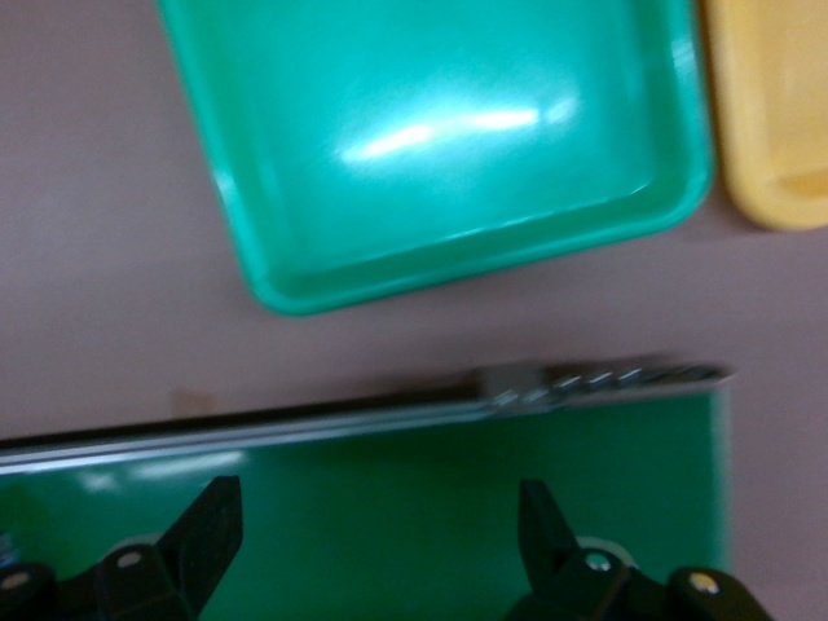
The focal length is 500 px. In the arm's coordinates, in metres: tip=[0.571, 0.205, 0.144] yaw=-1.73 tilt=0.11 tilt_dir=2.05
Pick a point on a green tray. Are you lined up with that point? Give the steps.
Green tray: at (401, 145)
Going straight down, the gripper lands at: (419, 365)
Gap right in the picture ≈ -0.009 m
Gap up in the picture ≈ 0.130 m
Picture right, in the arm's axes = (cos(yaw), sin(yaw)) = (cos(-1.73), sin(-1.73)) = (-0.159, -0.987)
Picture up, in the arm's axes = (-sin(yaw), cos(yaw)) = (0.987, -0.159)
Move = gap right × picture right + gap up × picture up = -0.009 × (-0.159, -0.987) + 0.130 × (0.987, -0.159) = (0.130, -0.012) m
Target = tip + move = (0.571, 0.205) + (0.130, -0.012) = (0.701, 0.193) m
Distance to move = √(0.130² + (-0.012)²) = 0.131 m
Lined up (within 0.02 m)? 0.131 ≥ 0.02, so no
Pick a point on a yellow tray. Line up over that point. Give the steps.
Yellow tray: at (769, 44)
Going straight down, the gripper lands at: (419, 365)
Gap right in the picture ≈ 0.183 m
Gap up in the picture ≈ 0.176 m
Picture right, in the arm's axes = (cos(yaw), sin(yaw)) = (cos(-1.73), sin(-1.73)) = (-0.159, -0.987)
Picture up, in the arm's axes = (-sin(yaw), cos(yaw)) = (0.987, -0.159)
Move = gap right × picture right + gap up × picture up = 0.183 × (-0.159, -0.987) + 0.176 × (0.987, -0.159) = (0.145, -0.209) m
Target = tip + move = (0.571, 0.205) + (0.145, -0.209) = (0.716, -0.004) m
Distance to move = √(0.145² + (-0.209)²) = 0.254 m
Lined up before the move (within 0.02 m)? 0.254 ≥ 0.02, so no
